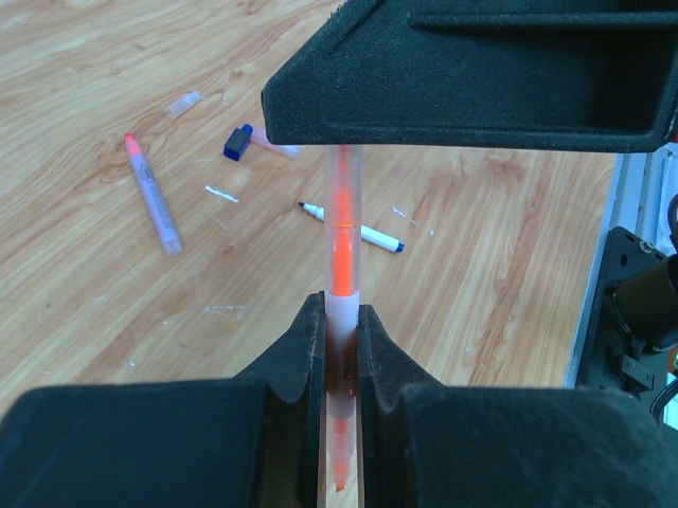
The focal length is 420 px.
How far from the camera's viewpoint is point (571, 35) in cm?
8.4

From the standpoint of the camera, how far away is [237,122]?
1.128 feet

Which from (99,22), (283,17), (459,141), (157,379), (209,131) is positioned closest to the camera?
(459,141)

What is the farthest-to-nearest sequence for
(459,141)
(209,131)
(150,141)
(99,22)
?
(99,22) > (209,131) > (150,141) > (459,141)

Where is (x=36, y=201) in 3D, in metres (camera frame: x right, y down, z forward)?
(-0.198, -0.036, 0.262)

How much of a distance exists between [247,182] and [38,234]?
139 mm

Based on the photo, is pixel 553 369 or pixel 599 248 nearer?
pixel 553 369

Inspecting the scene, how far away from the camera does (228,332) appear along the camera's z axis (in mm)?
258

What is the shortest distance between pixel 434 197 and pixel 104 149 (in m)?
0.27

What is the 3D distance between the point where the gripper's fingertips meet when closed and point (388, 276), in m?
0.17

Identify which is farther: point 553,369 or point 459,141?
point 553,369

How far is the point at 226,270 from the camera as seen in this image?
278mm

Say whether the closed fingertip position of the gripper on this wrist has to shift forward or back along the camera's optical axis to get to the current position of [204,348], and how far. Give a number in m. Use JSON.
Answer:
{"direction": "forward", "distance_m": 0.101}

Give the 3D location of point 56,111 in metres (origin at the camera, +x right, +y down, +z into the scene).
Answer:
(-0.211, -0.107, 0.298)

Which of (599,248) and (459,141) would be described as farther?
(599,248)

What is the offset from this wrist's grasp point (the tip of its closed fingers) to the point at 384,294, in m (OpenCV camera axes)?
(0.029, 0.009, 0.156)

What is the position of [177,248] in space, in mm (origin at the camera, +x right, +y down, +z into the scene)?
(-110, -6, 270)

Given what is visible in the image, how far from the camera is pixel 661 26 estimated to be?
0.08m

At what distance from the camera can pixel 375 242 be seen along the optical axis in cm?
32.2

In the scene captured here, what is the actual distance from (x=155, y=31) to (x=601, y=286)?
461 millimetres

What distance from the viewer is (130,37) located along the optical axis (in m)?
0.35

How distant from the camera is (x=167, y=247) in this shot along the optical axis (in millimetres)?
267

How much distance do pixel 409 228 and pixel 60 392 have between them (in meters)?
0.32

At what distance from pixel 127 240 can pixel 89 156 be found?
0.07 meters

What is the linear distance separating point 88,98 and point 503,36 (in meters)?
0.33

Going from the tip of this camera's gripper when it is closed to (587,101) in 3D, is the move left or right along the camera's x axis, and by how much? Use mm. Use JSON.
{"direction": "right", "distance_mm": 54}

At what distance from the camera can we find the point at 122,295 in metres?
0.25
